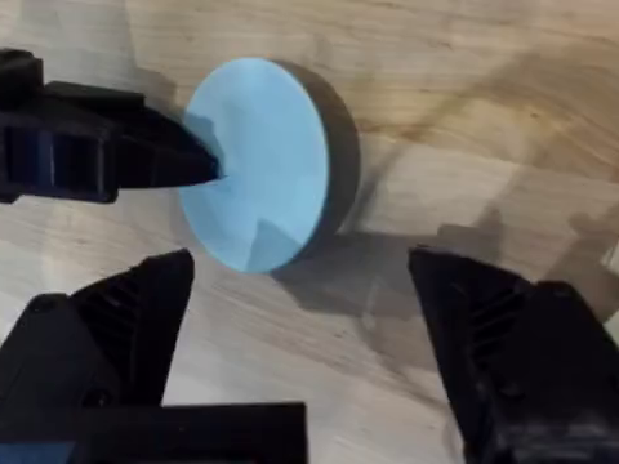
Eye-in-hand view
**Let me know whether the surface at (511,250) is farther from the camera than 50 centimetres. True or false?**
False.

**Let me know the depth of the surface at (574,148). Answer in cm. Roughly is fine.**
Roughly 21 centimetres.

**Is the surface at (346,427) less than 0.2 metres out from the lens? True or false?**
False.

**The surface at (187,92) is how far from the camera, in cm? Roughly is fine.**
Roughly 28 centimetres.

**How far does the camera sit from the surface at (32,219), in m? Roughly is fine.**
Roughly 0.35 metres.

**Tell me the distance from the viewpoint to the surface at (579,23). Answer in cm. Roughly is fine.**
Roughly 20 centimetres.

